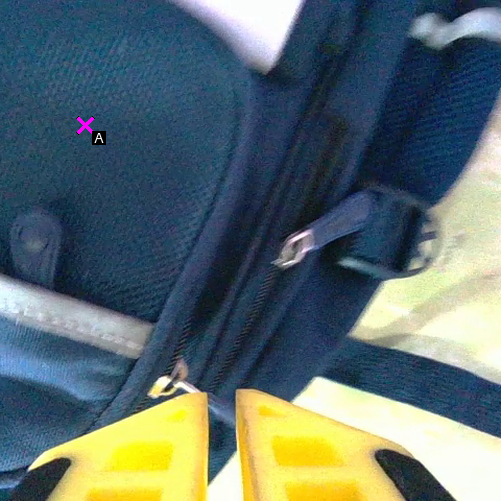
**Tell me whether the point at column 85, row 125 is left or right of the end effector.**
Going by the photo, left.

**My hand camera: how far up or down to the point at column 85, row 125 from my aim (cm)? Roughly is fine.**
I'd say 6 centimetres up.

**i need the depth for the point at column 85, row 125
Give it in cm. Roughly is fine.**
Its depth is about 12 centimetres.

